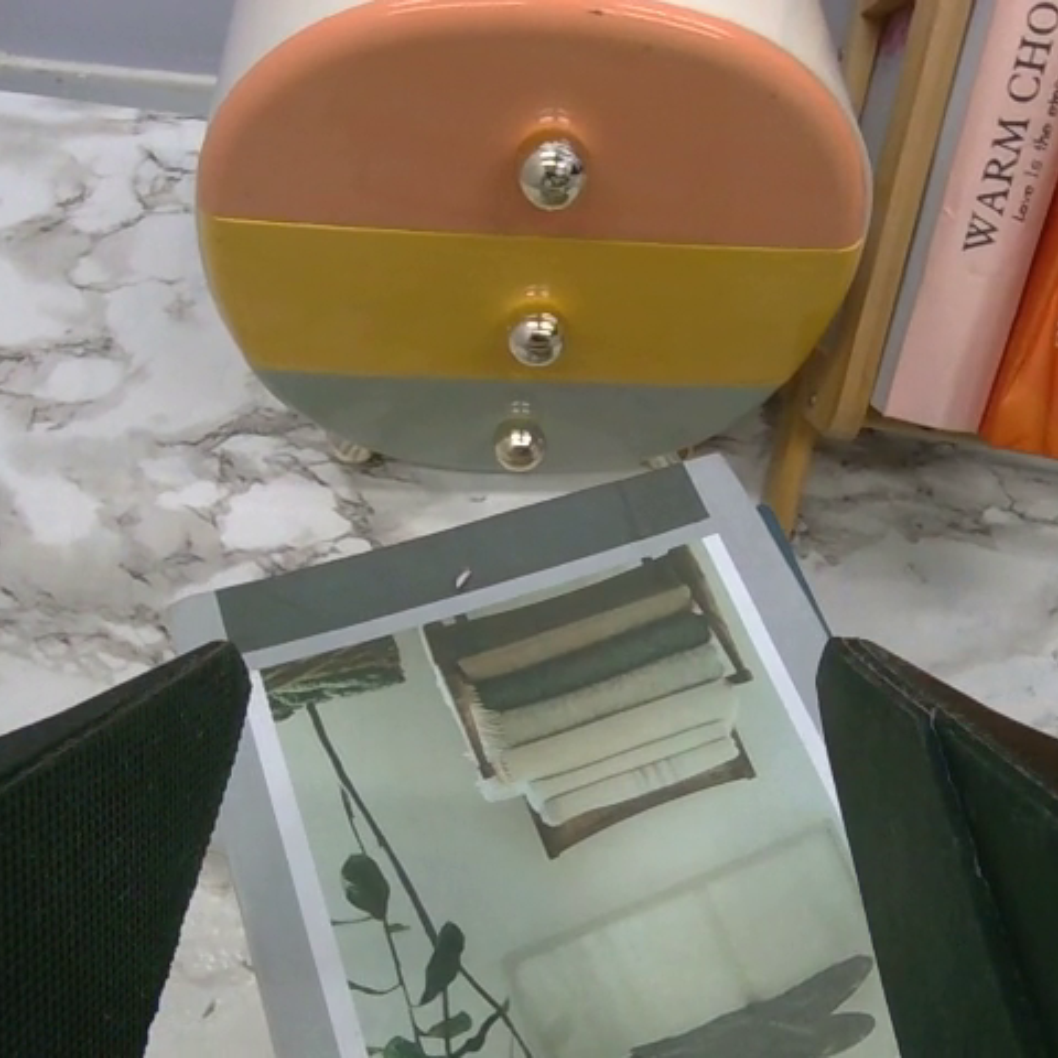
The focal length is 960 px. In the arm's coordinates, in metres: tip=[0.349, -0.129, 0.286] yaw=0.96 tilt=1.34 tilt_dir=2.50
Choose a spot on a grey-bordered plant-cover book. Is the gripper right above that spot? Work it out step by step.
Grey-bordered plant-cover book: pixel (532, 843)
Going straight down, the gripper lands at: (502, 780)
Gap right in the picture ≈ 0.007 m
Gap up in the picture ≈ -0.015 m
Picture right, in the arm's axes = (cos(yaw), sin(yaw)) = (cos(0.96), sin(0.96)) = (0.574, 0.819)
Picture up, in the arm's axes = (-sin(yaw), cos(yaw)) = (-0.819, 0.574)
Move = gap right × picture right + gap up × picture up = 0.007 × (0.574, 0.819) + (-0.015) × (-0.819, 0.574) = (0.016, -0.003) m
New position = tip + move = (0.349, -0.129) + (0.016, -0.003) = (0.365, -0.132) m
Distance to move = √(0.016² + (-0.003)²) = 0.016 m
Lined up (within 0.02 m)? 0.016 < 0.02, so yes
